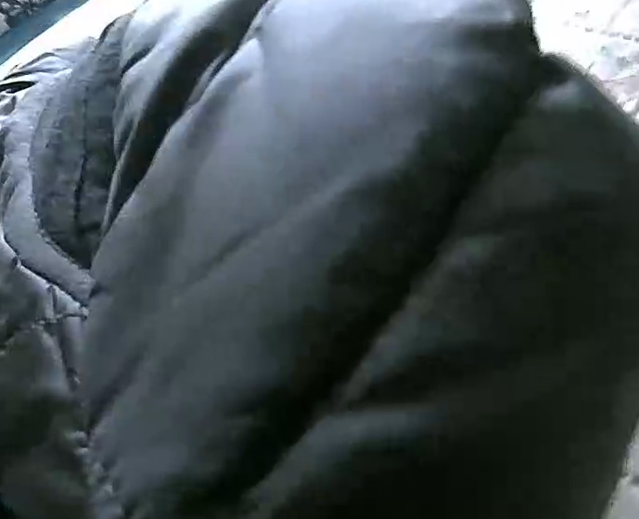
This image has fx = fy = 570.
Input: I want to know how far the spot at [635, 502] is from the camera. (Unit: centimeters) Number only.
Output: 11.6
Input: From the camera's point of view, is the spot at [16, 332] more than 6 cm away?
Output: Yep.
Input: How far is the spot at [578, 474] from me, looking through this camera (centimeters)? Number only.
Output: 5.6
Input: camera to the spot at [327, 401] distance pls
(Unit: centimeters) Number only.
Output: 6.2
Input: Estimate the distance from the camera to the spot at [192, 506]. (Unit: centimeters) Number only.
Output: 6.2
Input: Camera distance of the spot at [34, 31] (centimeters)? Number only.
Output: 123.4
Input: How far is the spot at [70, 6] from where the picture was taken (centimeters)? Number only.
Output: 122.9
